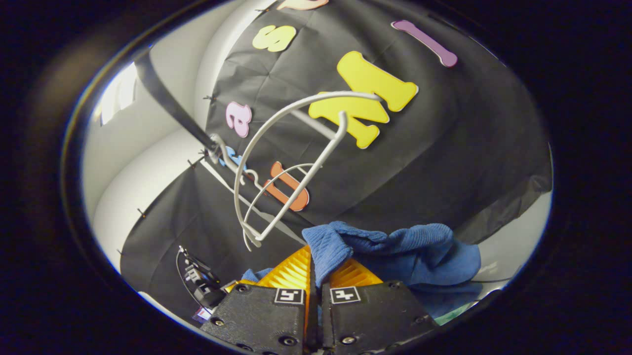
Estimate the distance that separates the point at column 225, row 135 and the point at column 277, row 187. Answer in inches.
Approximately 19.0 inches.

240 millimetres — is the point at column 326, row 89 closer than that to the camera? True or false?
false

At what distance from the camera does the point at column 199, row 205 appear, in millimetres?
Looks like 988 millimetres.

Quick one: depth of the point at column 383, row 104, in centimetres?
It's roughly 42.6 centimetres from the lens.

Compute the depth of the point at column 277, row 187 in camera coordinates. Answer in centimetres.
About 76.6 centimetres from the camera.

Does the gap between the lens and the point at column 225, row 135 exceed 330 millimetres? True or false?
true

